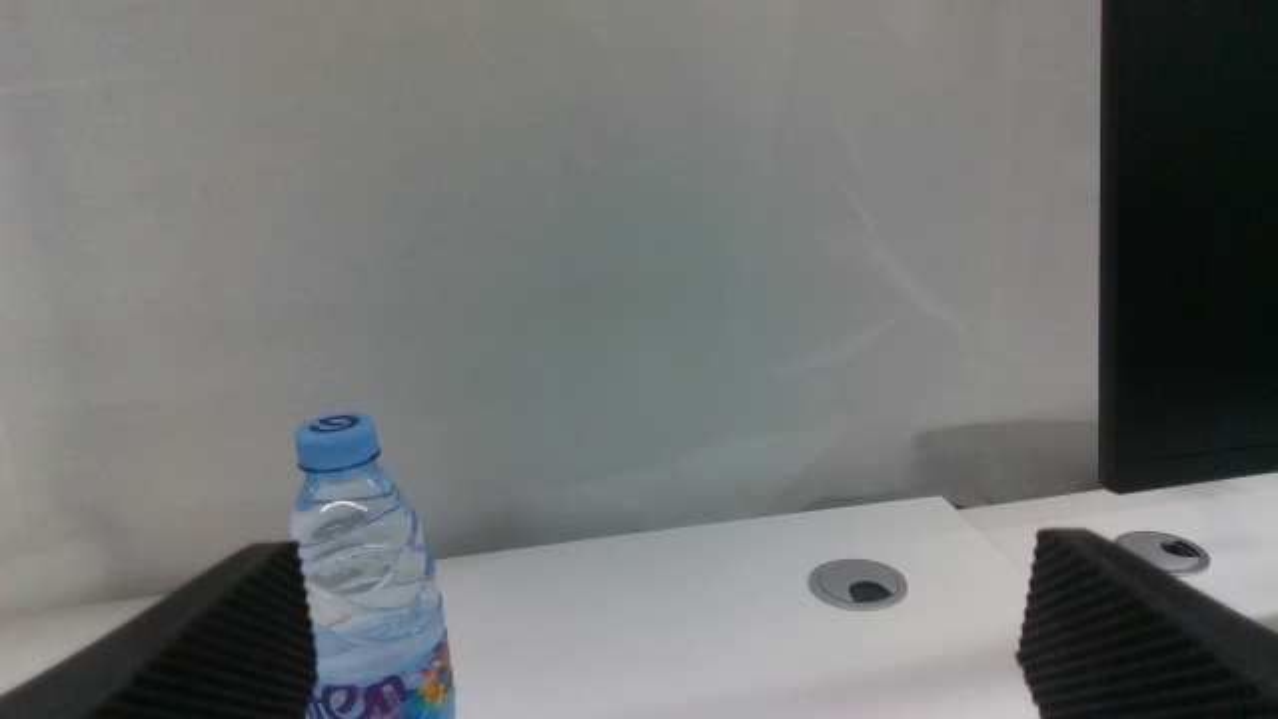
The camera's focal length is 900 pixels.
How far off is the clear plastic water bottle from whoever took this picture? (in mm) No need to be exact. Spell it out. Three hundred forty-eight millimetres
